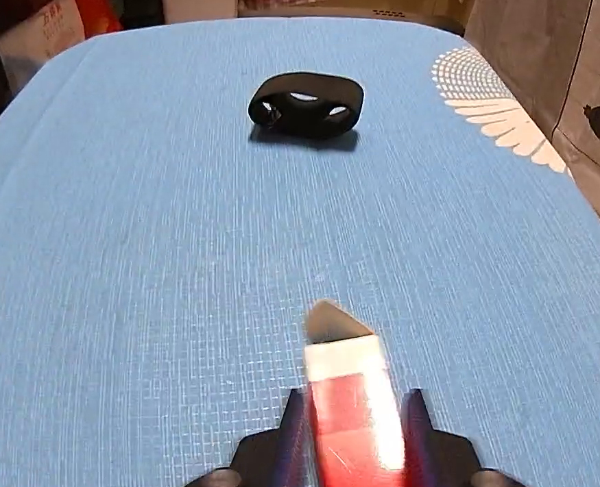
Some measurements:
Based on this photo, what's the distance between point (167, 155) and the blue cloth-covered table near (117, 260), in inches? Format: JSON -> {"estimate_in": 3.2}
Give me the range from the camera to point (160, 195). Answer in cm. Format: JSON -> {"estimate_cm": 22.5}
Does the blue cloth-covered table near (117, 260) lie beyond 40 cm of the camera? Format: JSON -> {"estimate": false}
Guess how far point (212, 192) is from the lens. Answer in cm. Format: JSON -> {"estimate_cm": 22.7}
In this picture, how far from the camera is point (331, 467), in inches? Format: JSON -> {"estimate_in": 4.3}
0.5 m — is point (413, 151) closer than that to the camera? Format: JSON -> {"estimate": true}
